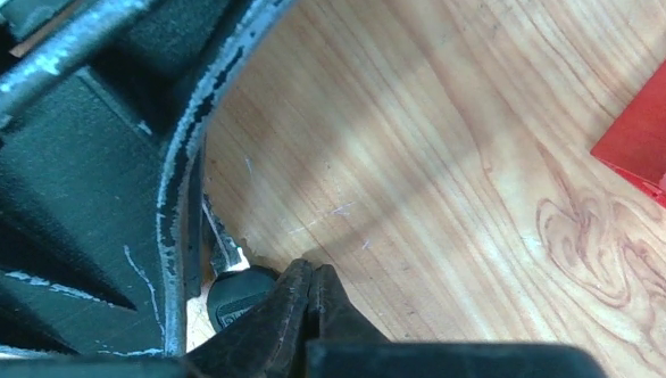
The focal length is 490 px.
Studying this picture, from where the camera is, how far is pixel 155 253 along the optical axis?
9.4cm

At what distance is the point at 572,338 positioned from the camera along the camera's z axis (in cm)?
15.7

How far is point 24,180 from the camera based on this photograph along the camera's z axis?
0.081 metres

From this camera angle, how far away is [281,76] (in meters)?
0.134

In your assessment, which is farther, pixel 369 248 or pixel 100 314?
pixel 369 248

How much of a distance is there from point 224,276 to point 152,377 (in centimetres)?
11.8

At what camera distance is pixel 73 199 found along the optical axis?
0.085 metres

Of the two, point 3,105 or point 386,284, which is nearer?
point 3,105

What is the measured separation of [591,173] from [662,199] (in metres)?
0.021

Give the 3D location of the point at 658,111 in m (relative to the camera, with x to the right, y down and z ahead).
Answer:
(0.081, -0.019, 0.121)

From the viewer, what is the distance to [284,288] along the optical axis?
114mm

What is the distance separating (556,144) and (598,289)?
0.166ft

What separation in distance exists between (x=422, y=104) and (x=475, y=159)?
2.3 centimetres

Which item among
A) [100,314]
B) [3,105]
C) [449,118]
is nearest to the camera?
[3,105]

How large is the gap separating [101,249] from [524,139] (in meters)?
0.112

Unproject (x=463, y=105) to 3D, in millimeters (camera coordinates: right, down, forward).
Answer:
(36, -23, 136)

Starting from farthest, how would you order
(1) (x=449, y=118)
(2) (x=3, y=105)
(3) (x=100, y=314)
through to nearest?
(1) (x=449, y=118) → (3) (x=100, y=314) → (2) (x=3, y=105)

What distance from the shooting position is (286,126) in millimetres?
138

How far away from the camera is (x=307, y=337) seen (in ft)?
0.289

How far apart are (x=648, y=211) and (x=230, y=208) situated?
0.125 meters

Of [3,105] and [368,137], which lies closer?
[3,105]

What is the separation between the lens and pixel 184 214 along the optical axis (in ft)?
0.282

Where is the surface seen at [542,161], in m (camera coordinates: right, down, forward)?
(0.060, -0.008, 0.140)
